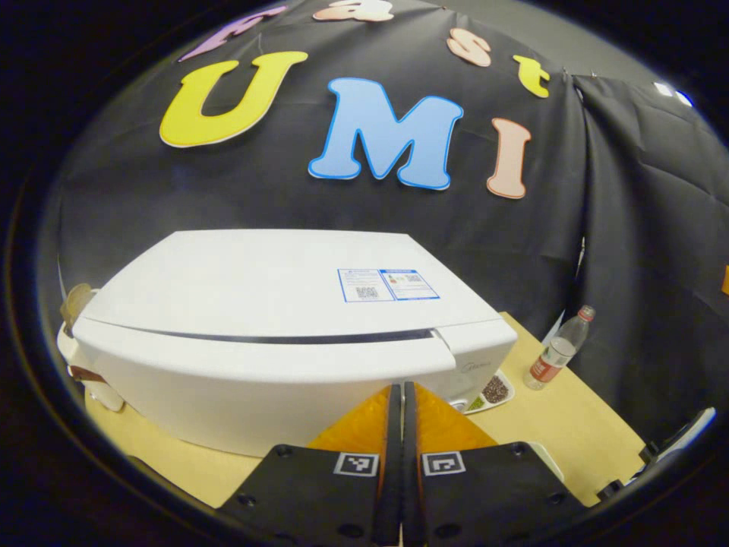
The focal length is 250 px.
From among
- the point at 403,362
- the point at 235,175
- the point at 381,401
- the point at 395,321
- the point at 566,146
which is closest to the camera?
the point at 381,401

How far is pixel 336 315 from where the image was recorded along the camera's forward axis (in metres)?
0.178

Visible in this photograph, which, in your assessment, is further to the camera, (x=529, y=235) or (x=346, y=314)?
(x=529, y=235)

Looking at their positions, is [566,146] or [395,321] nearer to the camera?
[395,321]

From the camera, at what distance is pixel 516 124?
502 millimetres

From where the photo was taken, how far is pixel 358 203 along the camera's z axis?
52.4 centimetres

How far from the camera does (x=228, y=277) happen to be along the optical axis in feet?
0.688

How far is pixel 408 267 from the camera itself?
0.884 feet

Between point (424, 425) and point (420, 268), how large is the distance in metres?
0.205

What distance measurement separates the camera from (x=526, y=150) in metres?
0.541

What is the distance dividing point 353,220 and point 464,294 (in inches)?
14.75

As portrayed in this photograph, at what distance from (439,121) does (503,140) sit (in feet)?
0.732

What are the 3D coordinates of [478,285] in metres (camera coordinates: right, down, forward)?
(0.341, 0.040, 0.674)

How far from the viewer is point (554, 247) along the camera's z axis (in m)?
0.638

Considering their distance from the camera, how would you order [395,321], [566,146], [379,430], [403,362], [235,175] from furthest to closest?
[566,146], [235,175], [395,321], [403,362], [379,430]

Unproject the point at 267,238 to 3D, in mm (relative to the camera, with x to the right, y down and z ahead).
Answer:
(-139, -56, 322)

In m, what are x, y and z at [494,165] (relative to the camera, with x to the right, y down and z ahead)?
(0.351, -0.350, 0.547)

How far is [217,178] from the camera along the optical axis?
1.346ft

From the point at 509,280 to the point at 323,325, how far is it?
28.71 inches

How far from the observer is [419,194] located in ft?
1.778

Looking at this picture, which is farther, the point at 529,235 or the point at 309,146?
the point at 529,235

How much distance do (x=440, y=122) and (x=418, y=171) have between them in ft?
0.551

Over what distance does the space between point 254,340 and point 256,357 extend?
0.064 feet
